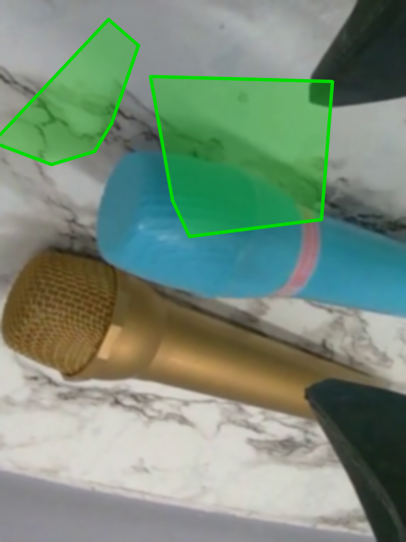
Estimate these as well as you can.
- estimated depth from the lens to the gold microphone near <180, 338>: 23.5 centimetres.
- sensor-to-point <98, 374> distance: 22.2 centimetres.
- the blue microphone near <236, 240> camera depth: 16.6 centimetres.
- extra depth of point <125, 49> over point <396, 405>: 5.4 centimetres.
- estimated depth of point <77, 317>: 20.9 centimetres.
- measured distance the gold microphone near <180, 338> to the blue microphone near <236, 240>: 8.1 centimetres.
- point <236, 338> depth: 25.7 centimetres.
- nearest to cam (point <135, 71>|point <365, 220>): Point <135, 71>.
